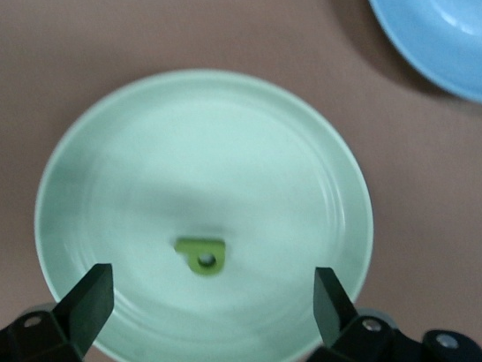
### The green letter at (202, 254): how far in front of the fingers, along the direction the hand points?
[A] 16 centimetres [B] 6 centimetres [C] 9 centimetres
B

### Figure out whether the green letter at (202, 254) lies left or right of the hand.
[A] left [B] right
A

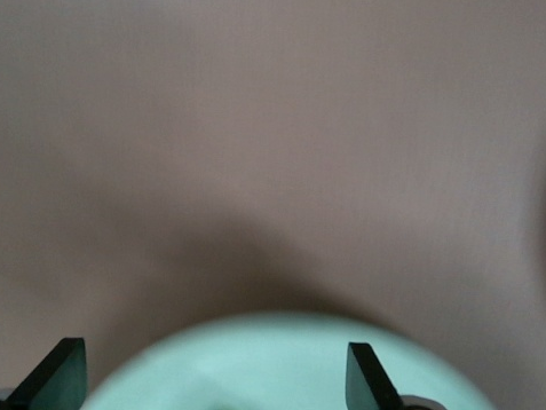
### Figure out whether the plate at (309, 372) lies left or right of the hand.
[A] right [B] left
A

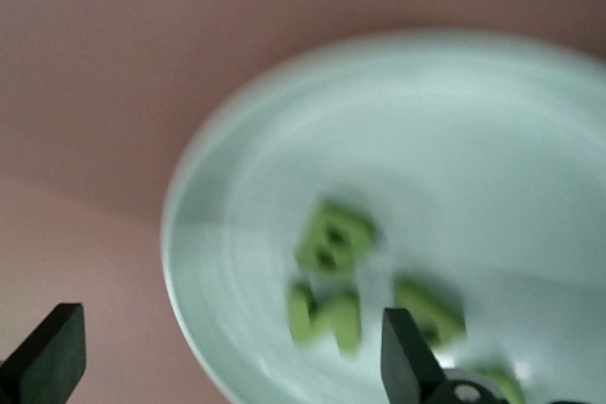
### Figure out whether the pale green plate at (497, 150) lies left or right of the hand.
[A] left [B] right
B

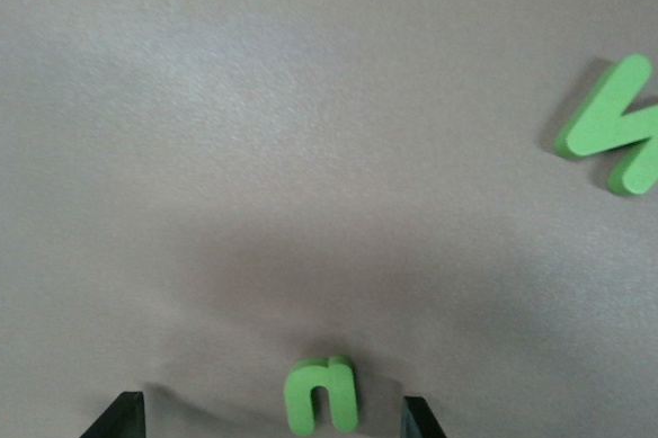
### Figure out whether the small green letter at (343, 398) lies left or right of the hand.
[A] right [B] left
A

